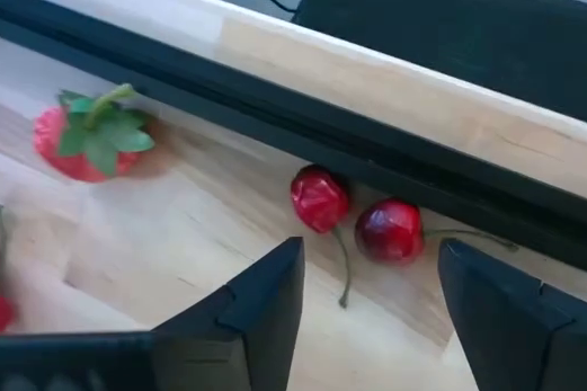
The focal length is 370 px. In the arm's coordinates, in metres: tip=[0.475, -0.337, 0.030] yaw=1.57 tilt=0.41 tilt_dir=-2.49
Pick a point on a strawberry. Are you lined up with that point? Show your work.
Strawberry: pixel (91, 141)
Where the gripper would land: (387, 248)
Error right in the picture ≈ -0.104 m
Error up in the picture ≈ 0.036 m
Picture right, in the arm's axes = (cos(yaw), sin(yaw)) = (cos(1.57), sin(1.57)) = (0.001, 1.000)
Picture up, in the arm's axes = (-sin(yaw), cos(yaw)) = (-1.000, 0.001)
Move = error right × picture right + error up × picture up = -0.104 × (0.001, 1.000) + 0.036 × (-1.000, 0.001) = (-0.036, -0.104) m
Goal = tip + move = (0.475, -0.337) + (-0.036, -0.104) = (0.439, -0.441) m
Distance to move = √((-0.036)² + (-0.104)²) = 0.110 m
Lined up (within 0.02 m)? 0.110 ≥ 0.02, so no
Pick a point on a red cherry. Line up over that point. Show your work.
Red cherry: pixel (389, 229)
Where the gripper would land: (387, 248)
Error right in the picture ≈ 0.001 m
Error up in the picture ≈ 0.007 m
Picture right, in the arm's axes = (cos(yaw), sin(yaw)) = (cos(1.57), sin(1.57)) = (0.001, 1.000)
Picture up, in the arm's axes = (-sin(yaw), cos(yaw)) = (-1.000, 0.001)
Move = error right × picture right + error up × picture up = 0.001 × (0.001, 1.000) + 0.007 × (-1.000, 0.001) = (-0.007, 0.001) m
Goal = tip + move = (0.475, -0.337) + (-0.007, 0.001) = (0.468, -0.336) m
Distance to move = √((-0.007)² + 0.001²) = 0.007 m
Lined up already (within 0.02 m)? 0.007 < 0.02, so yes
